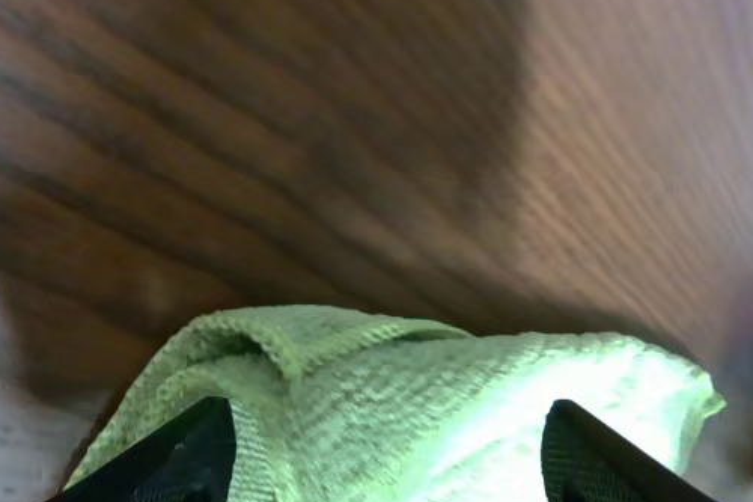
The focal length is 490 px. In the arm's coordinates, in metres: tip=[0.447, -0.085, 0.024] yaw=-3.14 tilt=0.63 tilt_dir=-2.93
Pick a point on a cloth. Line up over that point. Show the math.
Cloth: pixel (390, 407)
Going straight down, the gripper lands at: (363, 410)
Error right in the picture ≈ 0.008 m
Error up in the picture ≈ -0.003 m
Picture right, in the arm's axes = (cos(yaw), sin(yaw)) = (cos(-3.14), sin(-3.14)) = (-1.000, -0.002)
Picture up, in the arm's axes = (-sin(yaw), cos(yaw)) = (0.002, -1.000)
Move = error right × picture right + error up × picture up = 0.008 × (-1.000, -0.002) + (-0.003) × (0.002, -1.000) = (-0.008, 0.003) m
Target = tip + move = (0.447, -0.085) + (-0.008, 0.003) = (0.439, -0.082) m
Length of the move = √((-0.008)² + 0.003²) = 0.009 m
Lined up before moving (within 0.02 m)? 0.009 < 0.02, so yes
